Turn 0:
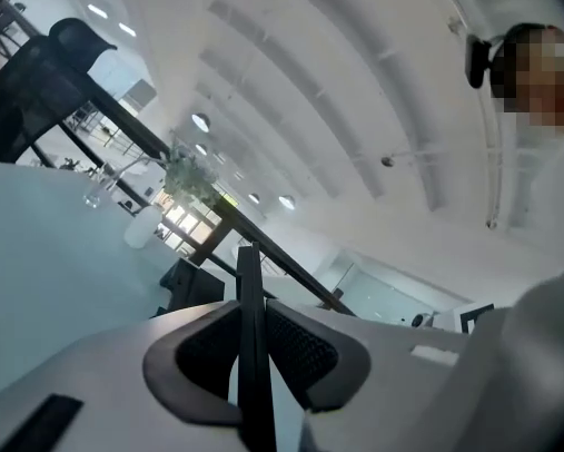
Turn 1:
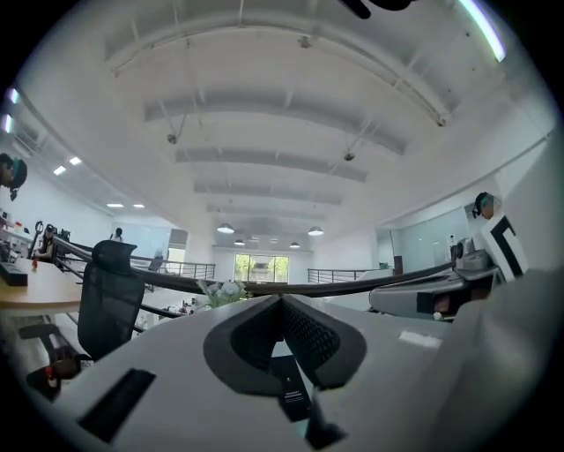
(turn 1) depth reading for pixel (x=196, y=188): 4.3 m
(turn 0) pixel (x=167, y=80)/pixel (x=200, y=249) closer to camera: pixel (x=200, y=249)
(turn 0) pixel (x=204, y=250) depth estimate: 0.7 m
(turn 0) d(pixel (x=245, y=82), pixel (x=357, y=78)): 2.7 m
